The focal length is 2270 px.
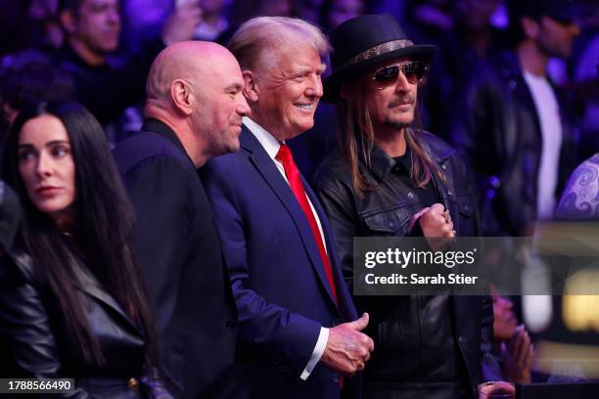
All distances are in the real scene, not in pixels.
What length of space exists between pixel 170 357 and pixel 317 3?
17.8 feet

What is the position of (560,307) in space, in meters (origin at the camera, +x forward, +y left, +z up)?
(7.78, -0.89, -0.37)

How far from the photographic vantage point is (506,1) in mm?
12597

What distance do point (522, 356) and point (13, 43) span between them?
2831mm

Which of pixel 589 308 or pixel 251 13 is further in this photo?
pixel 251 13

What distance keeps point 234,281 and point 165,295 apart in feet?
2.09

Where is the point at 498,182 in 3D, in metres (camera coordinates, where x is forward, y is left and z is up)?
(11.79, -1.03, 0.09)

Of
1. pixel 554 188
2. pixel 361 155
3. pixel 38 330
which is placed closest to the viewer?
pixel 38 330

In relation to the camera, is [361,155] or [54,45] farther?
[54,45]

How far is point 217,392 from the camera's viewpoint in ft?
21.2

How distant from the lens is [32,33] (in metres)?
9.97

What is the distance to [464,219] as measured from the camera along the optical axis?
7819mm

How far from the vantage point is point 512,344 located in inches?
341

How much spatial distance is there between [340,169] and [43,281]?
8.87 ft

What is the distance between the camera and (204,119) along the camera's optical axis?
6.62m

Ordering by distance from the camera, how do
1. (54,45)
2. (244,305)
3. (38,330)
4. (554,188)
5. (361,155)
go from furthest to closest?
(554,188)
(54,45)
(361,155)
(244,305)
(38,330)

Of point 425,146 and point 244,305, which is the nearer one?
point 244,305

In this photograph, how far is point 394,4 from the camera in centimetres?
1186

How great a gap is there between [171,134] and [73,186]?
117 cm

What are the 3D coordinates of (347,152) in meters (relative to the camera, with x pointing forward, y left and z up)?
(7.70, -0.16, 0.16)

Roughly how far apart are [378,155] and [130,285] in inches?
94.8

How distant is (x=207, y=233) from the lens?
247 inches

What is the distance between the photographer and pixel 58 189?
5.23 metres
